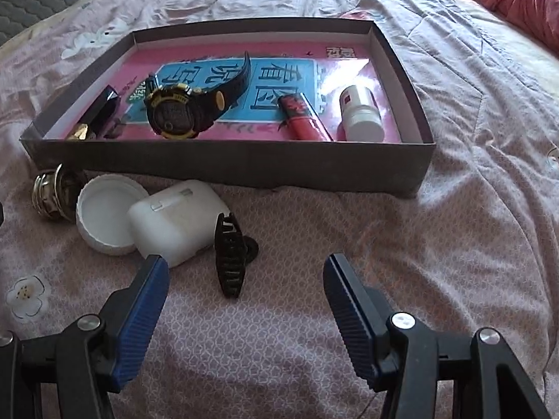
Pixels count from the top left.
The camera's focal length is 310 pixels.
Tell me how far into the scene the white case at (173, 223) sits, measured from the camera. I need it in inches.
Roughly 6 inches.
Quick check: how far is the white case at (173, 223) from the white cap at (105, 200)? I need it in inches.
The distance is about 2 inches.
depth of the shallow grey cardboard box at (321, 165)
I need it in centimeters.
Maybe 17 centimeters.
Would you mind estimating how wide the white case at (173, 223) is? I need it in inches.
My estimate is 2 inches.
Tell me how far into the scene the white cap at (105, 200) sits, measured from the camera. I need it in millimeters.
It's 178 millimeters away.
